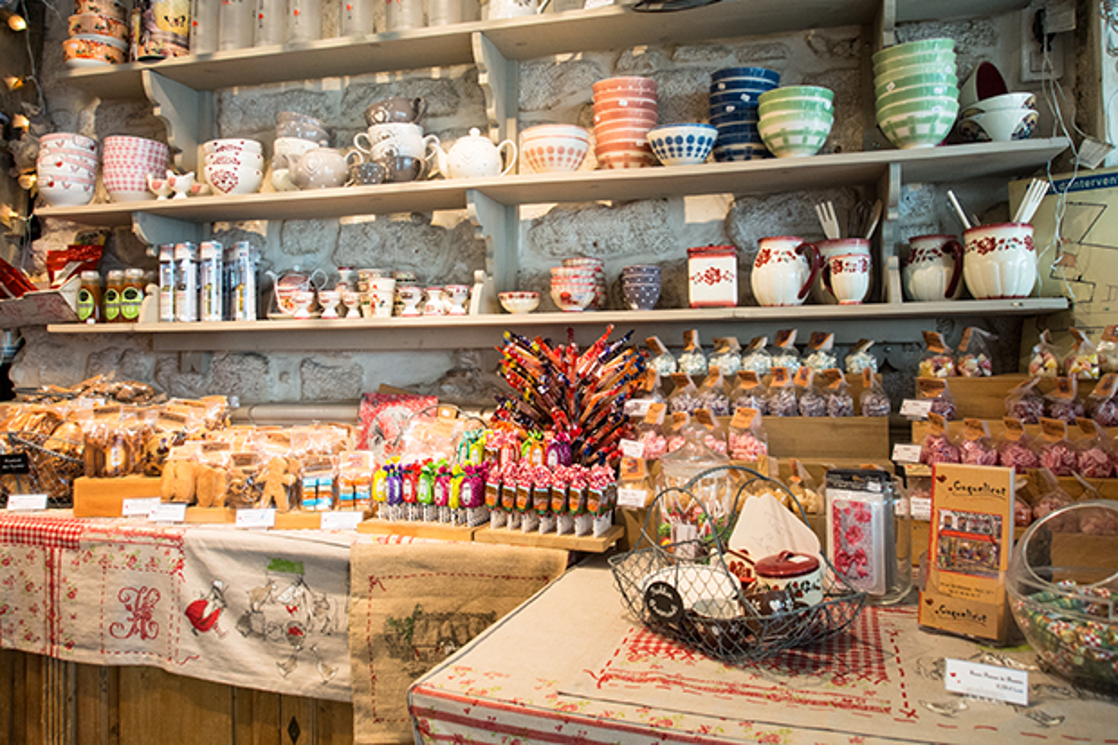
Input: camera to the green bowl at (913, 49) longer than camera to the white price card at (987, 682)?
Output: yes
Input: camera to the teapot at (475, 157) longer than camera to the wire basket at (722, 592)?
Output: yes
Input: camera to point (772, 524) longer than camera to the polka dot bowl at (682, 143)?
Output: no
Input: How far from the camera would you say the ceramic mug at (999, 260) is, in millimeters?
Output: 1704 millimeters
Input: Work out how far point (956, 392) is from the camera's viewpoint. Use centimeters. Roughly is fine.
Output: 169 centimeters
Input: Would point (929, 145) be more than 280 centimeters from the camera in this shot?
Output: no
